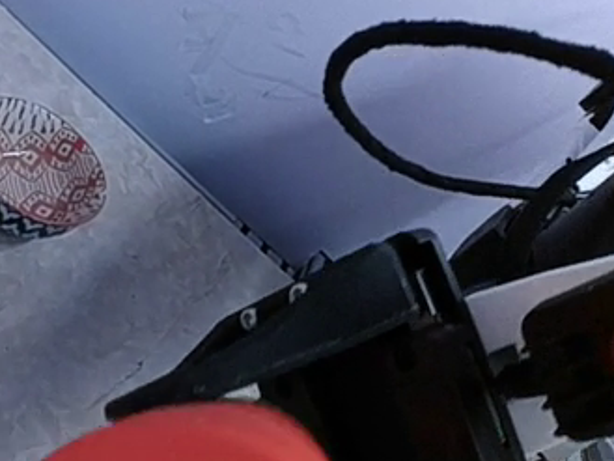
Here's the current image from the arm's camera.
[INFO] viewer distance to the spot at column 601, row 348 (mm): 130
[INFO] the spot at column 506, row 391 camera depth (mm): 174
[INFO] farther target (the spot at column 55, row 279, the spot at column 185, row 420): spot at column 55, row 279
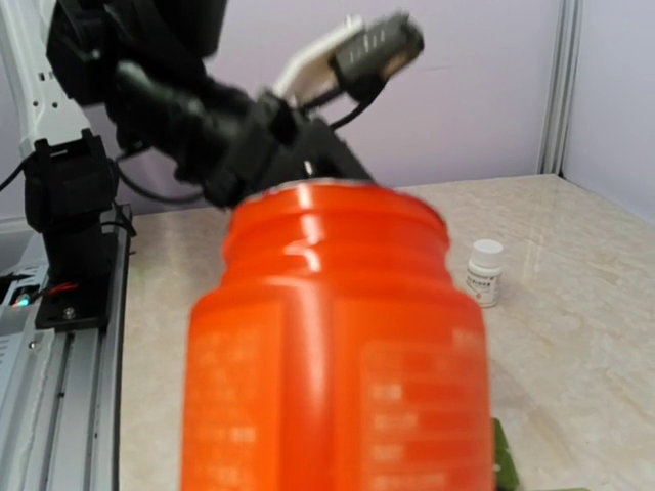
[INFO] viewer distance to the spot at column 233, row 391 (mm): 67
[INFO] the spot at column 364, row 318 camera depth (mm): 66
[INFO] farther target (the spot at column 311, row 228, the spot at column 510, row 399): spot at column 510, row 399
